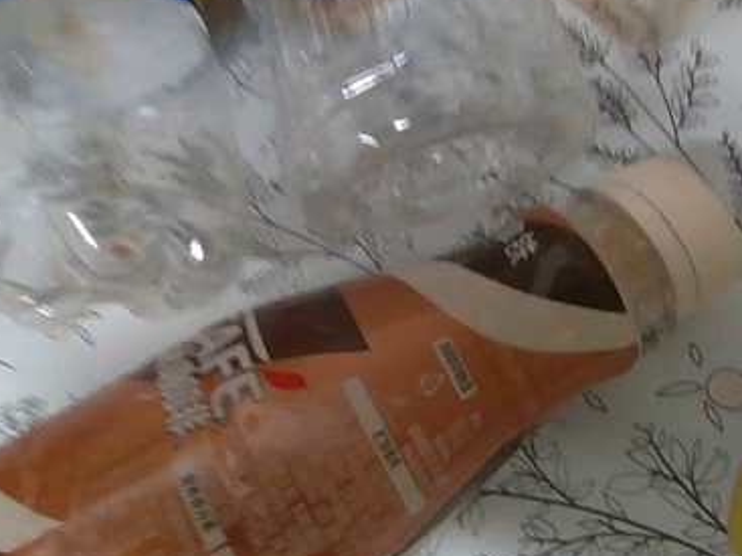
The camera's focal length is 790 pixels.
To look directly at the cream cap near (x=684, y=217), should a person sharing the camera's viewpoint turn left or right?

right

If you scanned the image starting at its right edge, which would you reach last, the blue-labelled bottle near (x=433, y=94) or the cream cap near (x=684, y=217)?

the blue-labelled bottle

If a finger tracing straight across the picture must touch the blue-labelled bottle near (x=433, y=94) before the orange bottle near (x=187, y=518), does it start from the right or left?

right

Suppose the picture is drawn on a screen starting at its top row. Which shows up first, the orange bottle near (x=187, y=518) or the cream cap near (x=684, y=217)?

the cream cap

